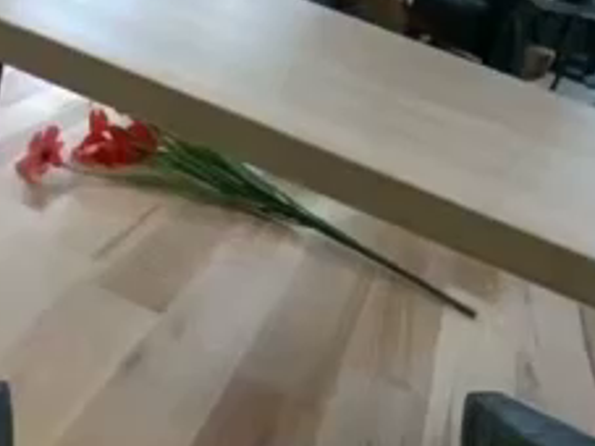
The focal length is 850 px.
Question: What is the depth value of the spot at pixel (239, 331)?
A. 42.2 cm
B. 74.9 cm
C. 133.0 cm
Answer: A.

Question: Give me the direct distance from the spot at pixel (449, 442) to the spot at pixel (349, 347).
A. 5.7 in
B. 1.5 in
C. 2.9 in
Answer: C.

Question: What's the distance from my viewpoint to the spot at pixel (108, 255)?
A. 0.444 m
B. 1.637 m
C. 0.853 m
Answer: A.

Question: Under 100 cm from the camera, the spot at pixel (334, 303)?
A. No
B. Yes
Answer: B.

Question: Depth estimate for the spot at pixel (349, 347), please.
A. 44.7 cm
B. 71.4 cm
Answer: A.

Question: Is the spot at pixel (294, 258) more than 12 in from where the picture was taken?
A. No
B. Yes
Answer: B.

